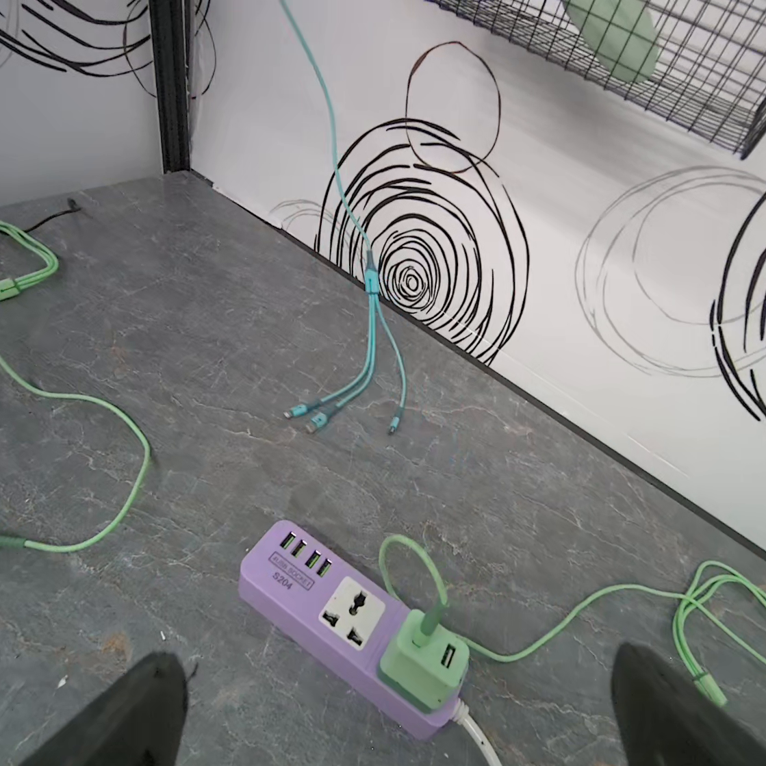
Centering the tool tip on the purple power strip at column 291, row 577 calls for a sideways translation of 6.7 centimeters left.
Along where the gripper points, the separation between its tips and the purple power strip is 16.4 centimeters.
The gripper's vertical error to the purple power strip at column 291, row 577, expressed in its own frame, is 14.5 centimeters down.
